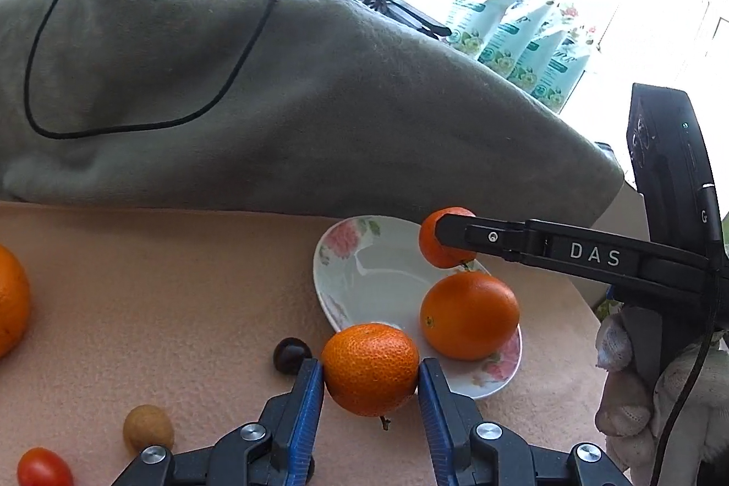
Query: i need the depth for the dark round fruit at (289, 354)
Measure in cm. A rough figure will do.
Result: 19
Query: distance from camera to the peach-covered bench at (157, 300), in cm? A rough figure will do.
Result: 19
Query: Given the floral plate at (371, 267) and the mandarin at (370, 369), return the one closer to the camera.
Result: mandarin
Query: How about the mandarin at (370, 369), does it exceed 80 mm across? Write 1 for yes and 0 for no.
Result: 0
